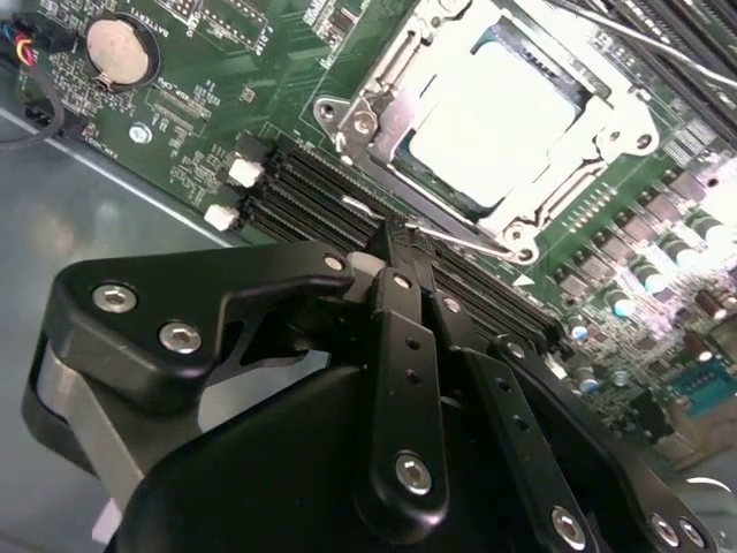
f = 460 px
Query: Who's farther from the camera here, the surface at (617, 269) or the surface at (544, 502)?
Result: the surface at (617, 269)
Query: which of the surface at (701, 455) and the surface at (590, 182) does the camera see from farther away
Result: the surface at (701, 455)
Query: Along the viewing direction, how far away is the surface at (515, 494)? Measure in centimetres.
Result: about 6.8 cm
Query: From this vantage point, how far off is the surface at (662, 139)? Measure in centimetres.
Result: about 15.5 cm
Query: Could you estimate how far the surface at (603, 461) is from the camera? Measure in centimetres.
Result: about 9.0 cm
